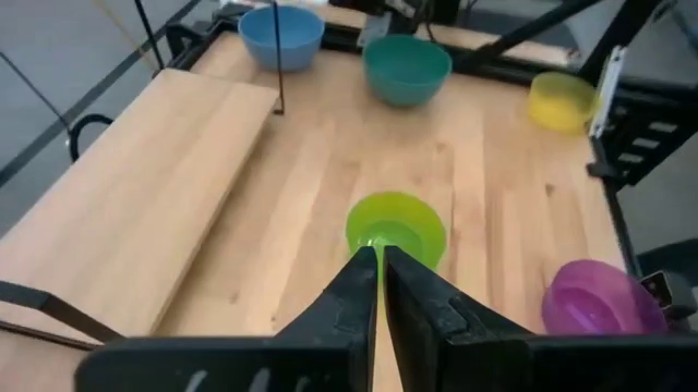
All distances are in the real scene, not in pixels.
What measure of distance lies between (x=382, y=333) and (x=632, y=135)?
70.5cm

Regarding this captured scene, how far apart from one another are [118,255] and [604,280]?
56.0cm

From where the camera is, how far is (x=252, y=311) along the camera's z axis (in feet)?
1.27

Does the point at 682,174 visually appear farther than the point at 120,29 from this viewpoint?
No

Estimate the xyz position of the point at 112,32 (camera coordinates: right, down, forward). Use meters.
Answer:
(-1.471, -1.033, 2.150)

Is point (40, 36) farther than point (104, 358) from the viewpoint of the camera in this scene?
Yes

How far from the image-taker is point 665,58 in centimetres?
224.1

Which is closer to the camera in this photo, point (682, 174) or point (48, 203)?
point (48, 203)

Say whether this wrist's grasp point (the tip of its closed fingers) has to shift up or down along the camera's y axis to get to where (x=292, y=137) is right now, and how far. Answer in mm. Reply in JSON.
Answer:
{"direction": "up", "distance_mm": 117}

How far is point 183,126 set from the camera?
0.49 metres

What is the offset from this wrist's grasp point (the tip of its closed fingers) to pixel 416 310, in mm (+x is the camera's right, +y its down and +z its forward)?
(2, 3, -41)

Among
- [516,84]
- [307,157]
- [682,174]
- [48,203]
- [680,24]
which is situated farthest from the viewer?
[680,24]

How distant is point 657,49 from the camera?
7.573 feet

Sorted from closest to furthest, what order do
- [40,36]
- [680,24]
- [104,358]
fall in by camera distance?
[104,358], [40,36], [680,24]

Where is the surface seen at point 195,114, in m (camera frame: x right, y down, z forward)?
(-0.225, -0.122, 0.507)

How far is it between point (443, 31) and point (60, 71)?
211.1cm

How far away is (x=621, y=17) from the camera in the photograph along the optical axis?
590 mm

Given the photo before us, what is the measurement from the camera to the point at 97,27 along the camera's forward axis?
216.6 cm

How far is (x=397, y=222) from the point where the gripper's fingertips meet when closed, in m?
0.37

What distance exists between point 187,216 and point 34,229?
155mm

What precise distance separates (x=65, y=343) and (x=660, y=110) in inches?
39.39

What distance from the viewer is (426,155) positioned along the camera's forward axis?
1.839 feet

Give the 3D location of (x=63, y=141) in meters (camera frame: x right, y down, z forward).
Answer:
(-1.325, -0.270, 1.607)

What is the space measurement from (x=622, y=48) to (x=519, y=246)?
0.44m

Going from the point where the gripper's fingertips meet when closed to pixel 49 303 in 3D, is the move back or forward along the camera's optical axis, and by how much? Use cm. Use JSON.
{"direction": "forward", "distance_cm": 10.0}

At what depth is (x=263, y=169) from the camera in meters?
0.51

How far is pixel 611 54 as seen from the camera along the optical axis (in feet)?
2.02
